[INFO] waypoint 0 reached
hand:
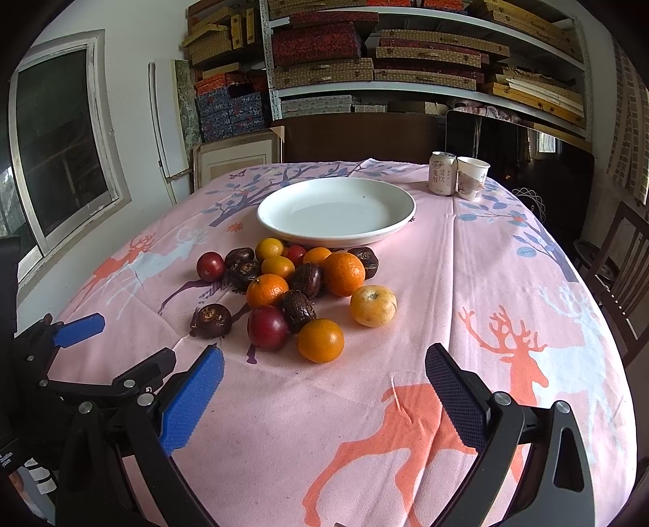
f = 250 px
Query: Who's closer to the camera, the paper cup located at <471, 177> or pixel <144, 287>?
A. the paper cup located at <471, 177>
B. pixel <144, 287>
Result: B.
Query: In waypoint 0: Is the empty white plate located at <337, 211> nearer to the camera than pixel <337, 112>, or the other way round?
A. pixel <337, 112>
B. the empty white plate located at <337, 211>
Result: B.
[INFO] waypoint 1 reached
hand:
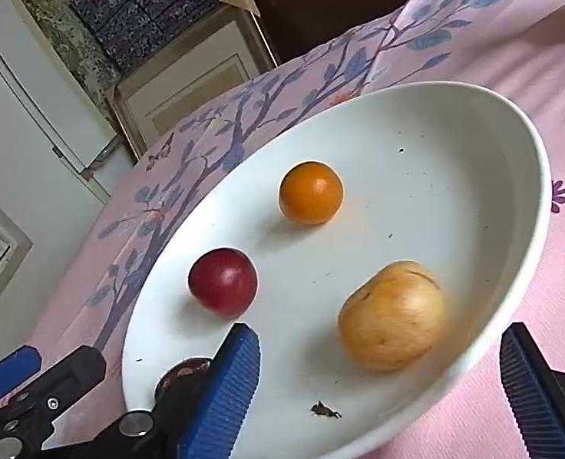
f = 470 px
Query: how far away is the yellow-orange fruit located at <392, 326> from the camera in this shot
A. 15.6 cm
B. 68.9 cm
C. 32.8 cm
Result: A.
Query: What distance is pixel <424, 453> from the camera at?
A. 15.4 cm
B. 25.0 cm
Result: A.
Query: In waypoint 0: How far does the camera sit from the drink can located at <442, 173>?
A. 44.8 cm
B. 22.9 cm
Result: A.
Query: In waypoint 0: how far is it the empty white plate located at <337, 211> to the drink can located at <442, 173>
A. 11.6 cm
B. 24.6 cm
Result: B.
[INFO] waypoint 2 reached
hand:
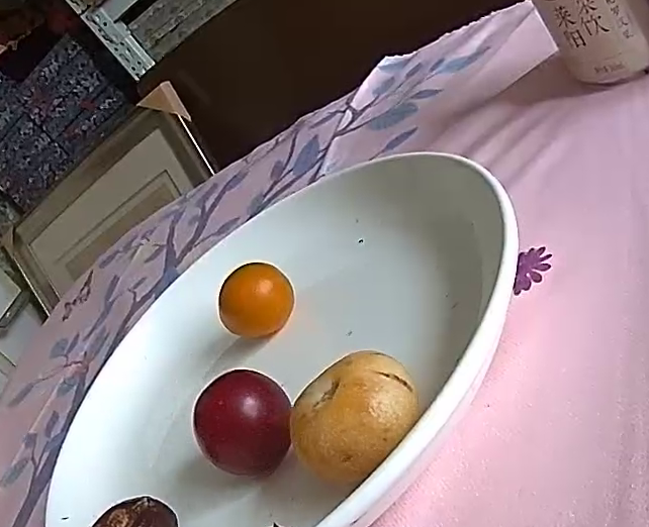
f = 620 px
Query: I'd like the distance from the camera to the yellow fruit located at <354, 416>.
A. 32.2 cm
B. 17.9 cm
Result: B.
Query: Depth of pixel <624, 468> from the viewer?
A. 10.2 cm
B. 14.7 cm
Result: B.
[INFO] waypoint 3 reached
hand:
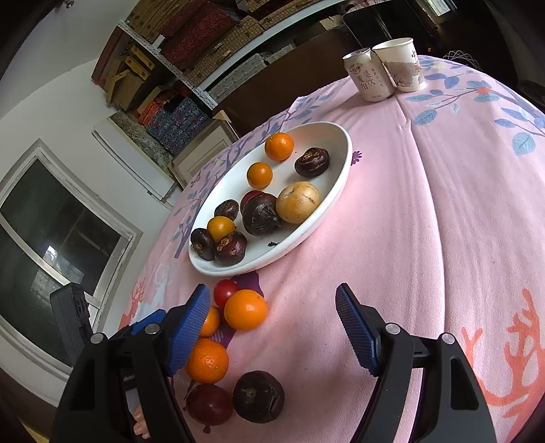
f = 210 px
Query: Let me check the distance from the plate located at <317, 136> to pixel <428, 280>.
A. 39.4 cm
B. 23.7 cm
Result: B.
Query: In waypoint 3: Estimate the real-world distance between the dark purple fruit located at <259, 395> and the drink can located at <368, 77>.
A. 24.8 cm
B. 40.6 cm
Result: B.
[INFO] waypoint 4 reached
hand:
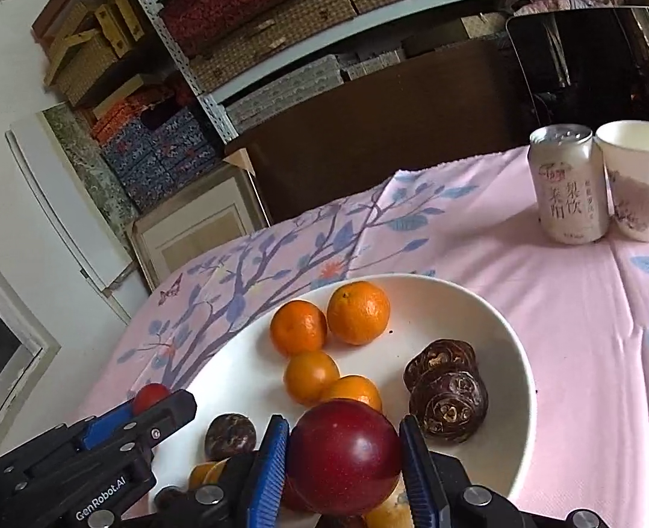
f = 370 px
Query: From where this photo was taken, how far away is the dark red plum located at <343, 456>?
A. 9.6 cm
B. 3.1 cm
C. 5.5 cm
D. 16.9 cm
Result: A.
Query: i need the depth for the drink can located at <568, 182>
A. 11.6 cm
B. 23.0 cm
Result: B.
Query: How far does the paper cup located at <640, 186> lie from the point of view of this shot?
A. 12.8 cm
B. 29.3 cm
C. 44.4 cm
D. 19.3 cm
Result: D.
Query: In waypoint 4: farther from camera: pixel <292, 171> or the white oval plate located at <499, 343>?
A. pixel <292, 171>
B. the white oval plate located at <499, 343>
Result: A.
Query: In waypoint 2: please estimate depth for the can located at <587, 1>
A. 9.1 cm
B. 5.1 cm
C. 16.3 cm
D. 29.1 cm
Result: D.
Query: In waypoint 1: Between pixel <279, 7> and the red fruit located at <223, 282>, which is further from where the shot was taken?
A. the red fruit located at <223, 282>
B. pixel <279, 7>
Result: B.
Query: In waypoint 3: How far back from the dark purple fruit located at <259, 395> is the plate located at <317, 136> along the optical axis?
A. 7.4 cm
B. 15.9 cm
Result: B.
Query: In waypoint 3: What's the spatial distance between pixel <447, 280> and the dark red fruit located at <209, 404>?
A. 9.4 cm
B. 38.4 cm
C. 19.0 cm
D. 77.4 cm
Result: C.
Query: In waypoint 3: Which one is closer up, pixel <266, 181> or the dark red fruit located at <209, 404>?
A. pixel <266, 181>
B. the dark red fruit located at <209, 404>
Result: B.
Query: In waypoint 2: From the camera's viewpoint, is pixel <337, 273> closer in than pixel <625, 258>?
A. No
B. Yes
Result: A.
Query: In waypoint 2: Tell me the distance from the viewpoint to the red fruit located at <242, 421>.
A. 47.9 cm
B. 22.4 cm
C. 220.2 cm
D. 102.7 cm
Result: B.
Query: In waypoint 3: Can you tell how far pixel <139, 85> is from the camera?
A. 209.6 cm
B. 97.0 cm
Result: B.
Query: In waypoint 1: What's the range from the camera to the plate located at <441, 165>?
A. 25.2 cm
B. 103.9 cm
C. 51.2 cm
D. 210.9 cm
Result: A.
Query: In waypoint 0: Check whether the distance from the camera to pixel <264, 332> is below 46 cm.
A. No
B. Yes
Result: B.
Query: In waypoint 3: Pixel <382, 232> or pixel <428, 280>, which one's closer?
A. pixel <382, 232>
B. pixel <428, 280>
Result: B.
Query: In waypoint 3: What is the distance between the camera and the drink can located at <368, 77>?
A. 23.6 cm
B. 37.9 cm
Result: A.
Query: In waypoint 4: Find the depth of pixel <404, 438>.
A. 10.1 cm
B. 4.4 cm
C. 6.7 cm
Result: A.
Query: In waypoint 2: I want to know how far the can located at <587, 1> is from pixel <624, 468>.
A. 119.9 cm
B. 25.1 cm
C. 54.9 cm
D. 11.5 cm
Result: B.
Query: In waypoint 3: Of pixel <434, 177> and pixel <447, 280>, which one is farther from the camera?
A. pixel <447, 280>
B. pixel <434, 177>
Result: B.
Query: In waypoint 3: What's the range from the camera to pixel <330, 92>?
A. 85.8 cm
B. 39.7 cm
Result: B.
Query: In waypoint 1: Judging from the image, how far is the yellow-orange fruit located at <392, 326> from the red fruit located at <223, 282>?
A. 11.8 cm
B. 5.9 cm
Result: A.
